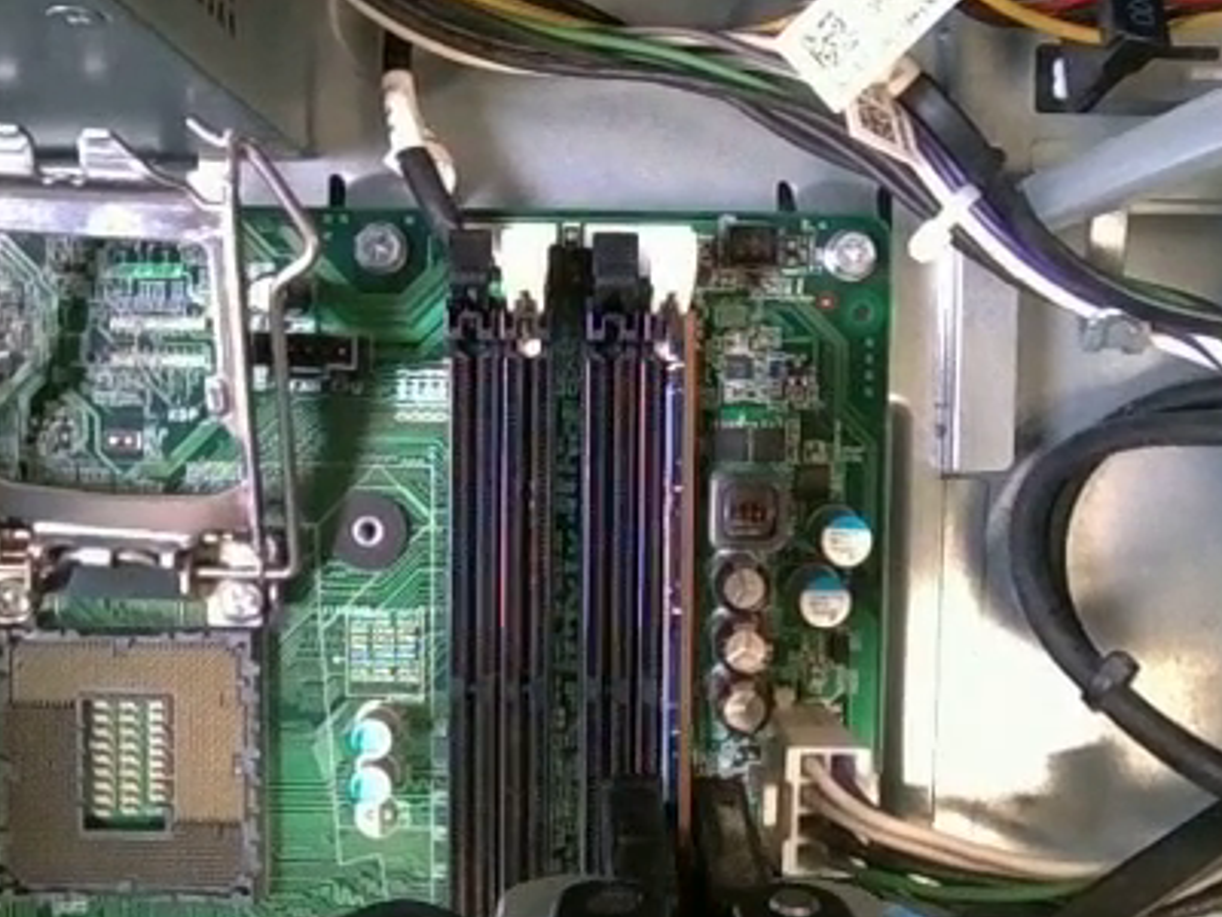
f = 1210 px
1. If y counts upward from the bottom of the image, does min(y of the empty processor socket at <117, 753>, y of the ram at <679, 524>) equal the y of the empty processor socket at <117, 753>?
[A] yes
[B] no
A
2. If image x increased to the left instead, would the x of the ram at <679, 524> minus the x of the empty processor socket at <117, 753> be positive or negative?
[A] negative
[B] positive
A
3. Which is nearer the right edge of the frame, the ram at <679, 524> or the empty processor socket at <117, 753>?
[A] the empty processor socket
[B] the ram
B
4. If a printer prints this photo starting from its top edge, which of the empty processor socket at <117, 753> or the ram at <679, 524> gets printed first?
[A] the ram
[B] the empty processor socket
A
